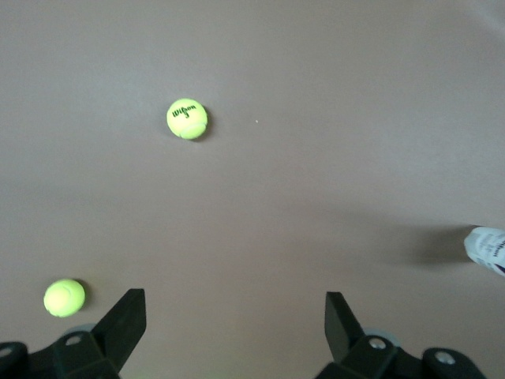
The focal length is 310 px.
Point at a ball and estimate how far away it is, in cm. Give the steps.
Position in the image: (186, 114)
Endpoints: (172, 104), (202, 133)
Apparent span = √((202 − 172)² + (133 − 104)²) = 42 px
Actual span ≈ 7.0 cm
Distance from the camera = focal length × actual span / apparent span = 310 × 7.0 / 42 = 51.7 cm
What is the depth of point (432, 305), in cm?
61.1
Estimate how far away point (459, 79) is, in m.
0.553
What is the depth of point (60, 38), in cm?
55.9
